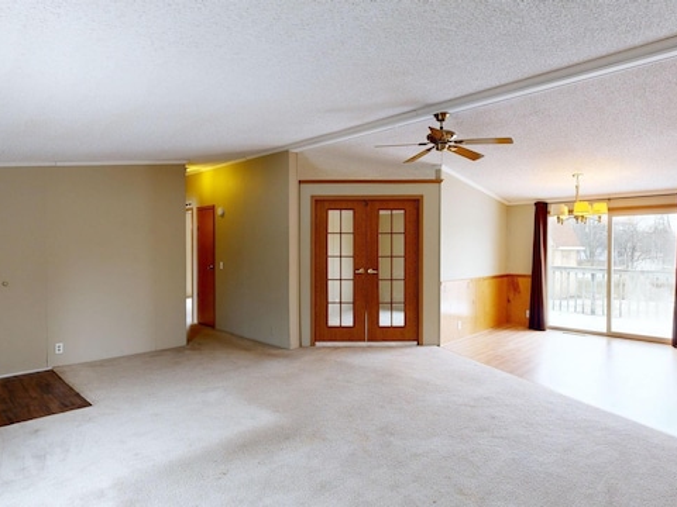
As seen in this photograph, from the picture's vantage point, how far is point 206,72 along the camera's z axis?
2650 mm

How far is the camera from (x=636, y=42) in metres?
2.68

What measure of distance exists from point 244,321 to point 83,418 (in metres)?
2.93

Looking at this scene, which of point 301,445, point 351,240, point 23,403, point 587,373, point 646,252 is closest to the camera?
point 301,445

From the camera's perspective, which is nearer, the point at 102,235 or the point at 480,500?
the point at 480,500

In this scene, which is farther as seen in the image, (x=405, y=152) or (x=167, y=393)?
(x=405, y=152)

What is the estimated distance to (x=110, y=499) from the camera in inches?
95.6

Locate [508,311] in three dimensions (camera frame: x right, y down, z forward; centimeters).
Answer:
(314, 108, 865)

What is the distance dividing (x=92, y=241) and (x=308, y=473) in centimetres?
392

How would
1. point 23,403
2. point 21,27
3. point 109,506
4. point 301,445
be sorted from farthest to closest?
point 23,403 > point 301,445 > point 109,506 > point 21,27

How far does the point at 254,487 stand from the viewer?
255 cm

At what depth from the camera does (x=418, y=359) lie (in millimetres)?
5324

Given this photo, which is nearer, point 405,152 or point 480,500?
point 480,500

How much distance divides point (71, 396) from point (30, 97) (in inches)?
102

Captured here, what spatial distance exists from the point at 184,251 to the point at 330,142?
7.71 ft

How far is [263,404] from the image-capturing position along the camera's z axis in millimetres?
3824

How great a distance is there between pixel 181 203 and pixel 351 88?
3.40 m

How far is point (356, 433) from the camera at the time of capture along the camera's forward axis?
3.29 m

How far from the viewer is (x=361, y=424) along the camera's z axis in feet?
11.3

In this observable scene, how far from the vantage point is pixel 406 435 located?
3249 millimetres

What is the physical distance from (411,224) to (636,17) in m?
3.83

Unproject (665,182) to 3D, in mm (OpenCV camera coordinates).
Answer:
(4393, -959, 6351)

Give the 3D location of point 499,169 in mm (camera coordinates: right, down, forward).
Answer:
(2216, -1154, 6420)
